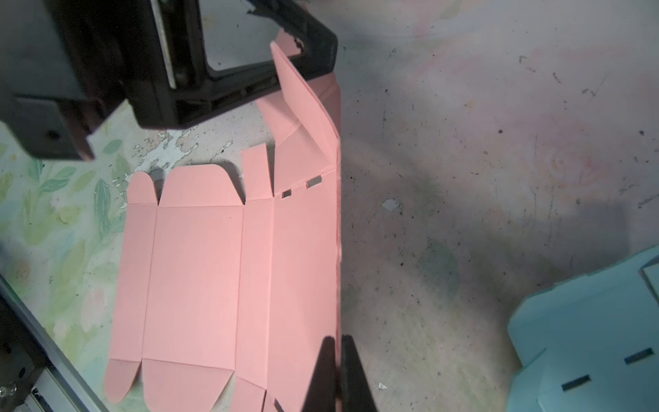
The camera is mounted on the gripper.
> In three-dimensional space, how far apart are pixel (x=374, y=311) and pixel (x=234, y=364)?
0.132 m
> What is the distance between the camera and pixel (x=600, y=331)?
0.159 m
> What's the distance to pixel (x=149, y=78) from the camera position?
0.083 m
> I'm checking: pixel (x=369, y=188) further than 0.3 m from the camera? Yes or no?
No
> Work out how far pixel (x=374, y=311) is from the camera's viewpoint.
0.193 m
